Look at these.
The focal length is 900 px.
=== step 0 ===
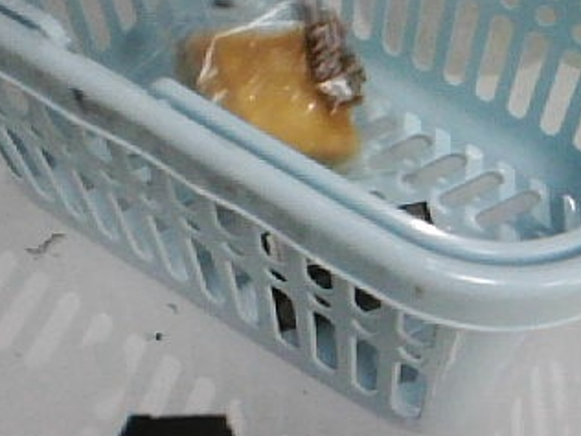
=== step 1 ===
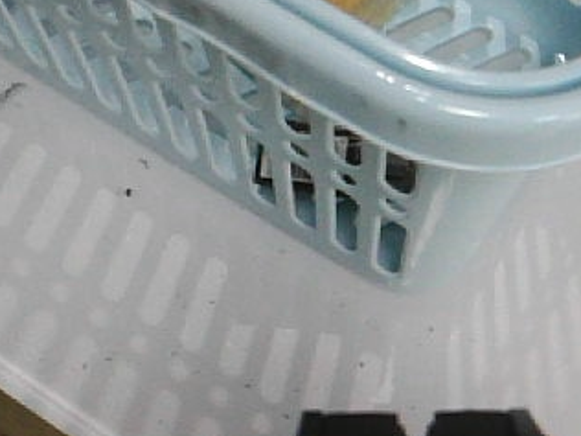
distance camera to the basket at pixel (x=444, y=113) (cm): 20.3
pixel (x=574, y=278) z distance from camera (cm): 38.6
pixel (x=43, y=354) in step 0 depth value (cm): 41.7
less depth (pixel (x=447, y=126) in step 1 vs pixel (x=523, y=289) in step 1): pixel (x=447, y=126) in step 1
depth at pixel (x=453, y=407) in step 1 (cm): 35.9
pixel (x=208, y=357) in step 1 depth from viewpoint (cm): 37.1
